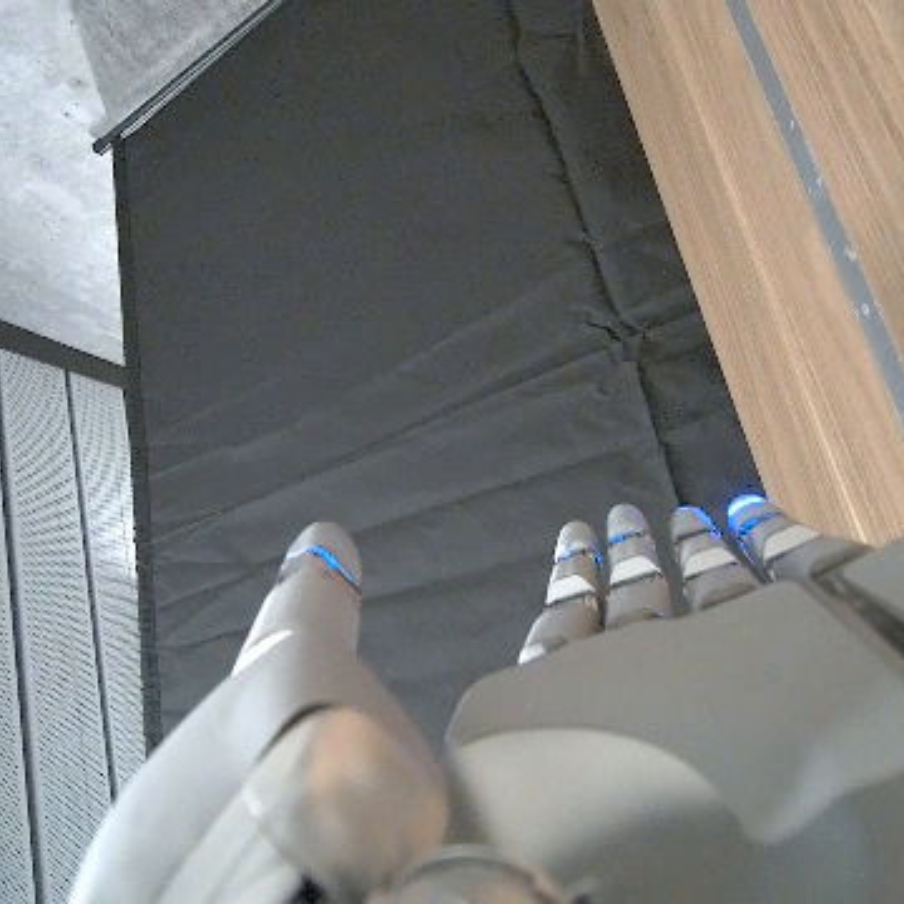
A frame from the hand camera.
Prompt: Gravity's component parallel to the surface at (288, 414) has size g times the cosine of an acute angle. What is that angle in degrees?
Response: 6

